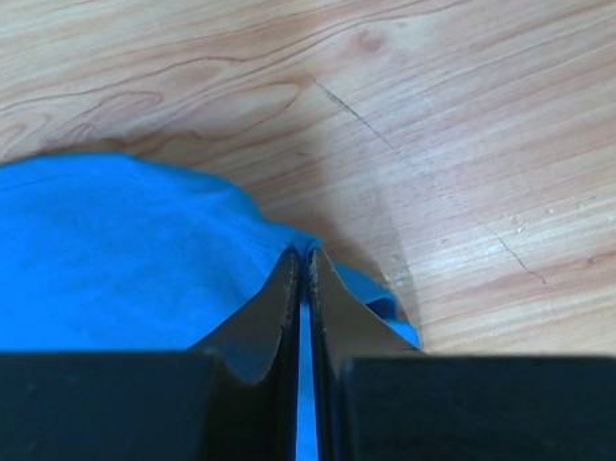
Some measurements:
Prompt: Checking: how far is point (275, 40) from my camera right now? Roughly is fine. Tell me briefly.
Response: Relative to the camera, point (275, 40) sits at a depth of 18 cm.

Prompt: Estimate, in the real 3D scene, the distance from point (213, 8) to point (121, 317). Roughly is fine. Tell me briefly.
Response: Point (121, 317) lies at a distance from point (213, 8) of about 13 cm.

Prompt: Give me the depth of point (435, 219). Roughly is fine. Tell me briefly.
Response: Along the camera's viewing axis, point (435, 219) is 21 cm out.

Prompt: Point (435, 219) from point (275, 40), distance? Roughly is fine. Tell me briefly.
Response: The distance of point (435, 219) from point (275, 40) is about 9 cm.

